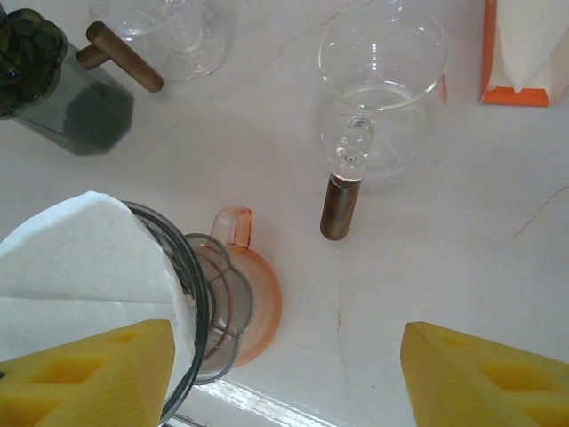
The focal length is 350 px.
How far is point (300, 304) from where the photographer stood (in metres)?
0.296

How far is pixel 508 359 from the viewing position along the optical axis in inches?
2.75

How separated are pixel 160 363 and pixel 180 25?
38.4 centimetres

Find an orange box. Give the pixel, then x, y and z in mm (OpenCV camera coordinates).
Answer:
(524,53), at (179, -118, 255)

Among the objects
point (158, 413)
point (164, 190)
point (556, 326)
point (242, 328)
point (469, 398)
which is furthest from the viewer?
point (164, 190)

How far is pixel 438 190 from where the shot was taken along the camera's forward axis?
291 mm

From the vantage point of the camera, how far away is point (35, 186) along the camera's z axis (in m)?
0.379

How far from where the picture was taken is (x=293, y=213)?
0.313 m

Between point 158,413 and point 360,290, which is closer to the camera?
point 158,413

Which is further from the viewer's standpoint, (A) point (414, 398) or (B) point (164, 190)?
(B) point (164, 190)

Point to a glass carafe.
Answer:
[382,80]

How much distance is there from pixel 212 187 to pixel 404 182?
17.4cm

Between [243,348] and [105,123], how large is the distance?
0.254 metres

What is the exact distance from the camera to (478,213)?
281 mm

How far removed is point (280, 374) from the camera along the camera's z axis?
28.8 cm

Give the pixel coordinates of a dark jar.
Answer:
(53, 89)

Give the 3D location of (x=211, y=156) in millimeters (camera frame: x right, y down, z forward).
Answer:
(-70, -56, 342)

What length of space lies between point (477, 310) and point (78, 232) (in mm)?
274

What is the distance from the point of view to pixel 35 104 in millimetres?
276

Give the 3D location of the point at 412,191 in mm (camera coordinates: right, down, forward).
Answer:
(110, -19, 296)
